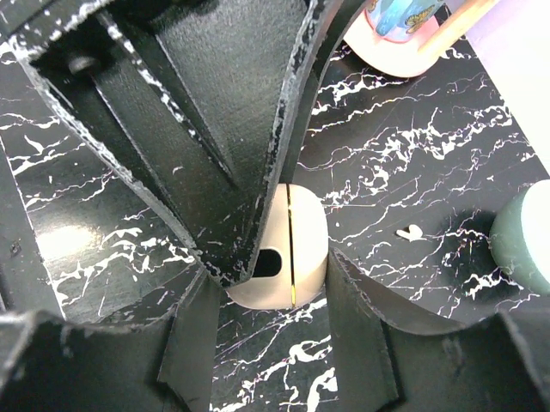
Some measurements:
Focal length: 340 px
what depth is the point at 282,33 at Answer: 76 millimetres
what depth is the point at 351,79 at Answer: 476 millimetres
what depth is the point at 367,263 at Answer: 398 millimetres
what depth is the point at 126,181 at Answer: 90 millimetres
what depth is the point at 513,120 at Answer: 567 millimetres
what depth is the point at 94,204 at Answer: 323 millimetres
